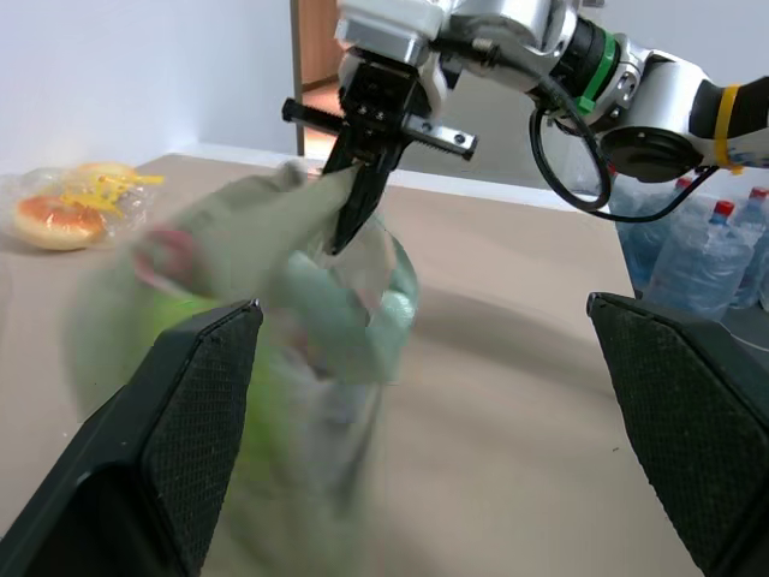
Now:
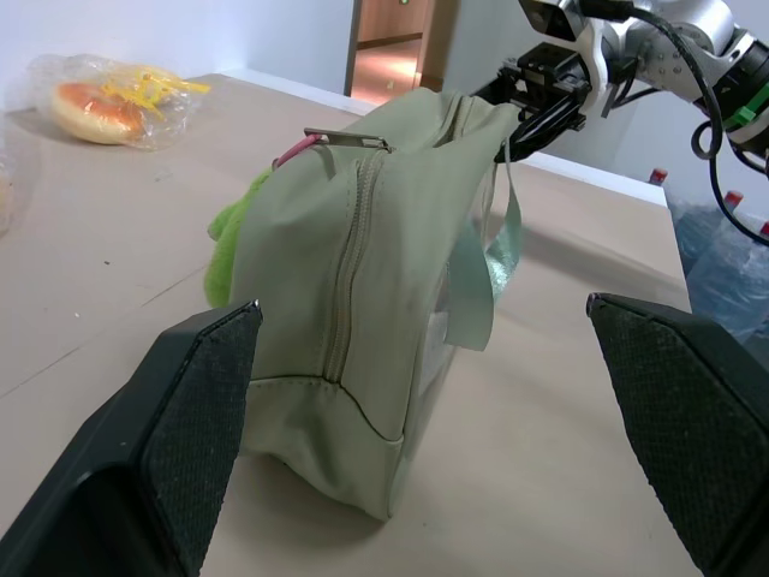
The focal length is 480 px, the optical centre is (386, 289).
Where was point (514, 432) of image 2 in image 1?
[483, 474]
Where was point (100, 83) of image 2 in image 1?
[58, 194]
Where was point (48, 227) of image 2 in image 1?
[26, 347]
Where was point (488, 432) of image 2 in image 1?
[458, 479]
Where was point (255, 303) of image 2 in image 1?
on the gripper
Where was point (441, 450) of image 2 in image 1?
[416, 505]
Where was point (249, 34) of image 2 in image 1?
[195, 111]
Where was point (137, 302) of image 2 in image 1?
hidden
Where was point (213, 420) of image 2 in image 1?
on the gripper
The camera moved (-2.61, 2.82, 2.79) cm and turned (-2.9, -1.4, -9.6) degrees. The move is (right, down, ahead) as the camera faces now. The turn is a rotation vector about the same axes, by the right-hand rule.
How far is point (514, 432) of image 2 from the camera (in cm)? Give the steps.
Match in image 1: (483, 474)
Lens distortion: small
With the camera's turn undone = (483, 474) rotated by (2.9, 1.4, 9.6) degrees = (463, 462)
Parallax in x = 463 - 514 = -51 px
Pixels from centre = 463 - 386 = 77 px
Depth = (focal length * move right - pixels from centre * move ahead) / parallax = (480 * (-2.61) - 77 * 2.79) / (-51) = (-1252.8 - 214.83) / (-51) = -1467.63 / (-51) = 28.8 cm
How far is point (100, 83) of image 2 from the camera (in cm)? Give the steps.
Match in image 1: (58, 194)
Lens distortion: small
With the camera's turn undone = (58, 194) rotated by (2.9, 1.4, 9.6) degrees = (93, 118)
Parallax in y = 118 - 83 = 35 px
Pixels from centre = 118 - 289 = -171 px
Depth = (focal length * move down - pixels from centre * move ahead) / parallax = (480 * 2.82 - (-171) * 2.79) / 35 = (1353.6 - (-477.09)) / 35 = 1830.69 / 35 = 52.3 cm
